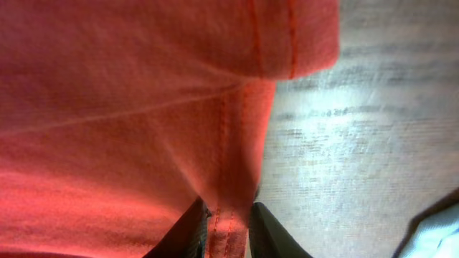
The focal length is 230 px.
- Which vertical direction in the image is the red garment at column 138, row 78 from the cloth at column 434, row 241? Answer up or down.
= up
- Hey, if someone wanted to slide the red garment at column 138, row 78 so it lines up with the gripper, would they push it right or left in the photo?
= right
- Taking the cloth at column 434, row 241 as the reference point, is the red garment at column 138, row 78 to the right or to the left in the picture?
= left
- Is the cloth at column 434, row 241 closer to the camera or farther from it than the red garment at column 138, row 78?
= farther
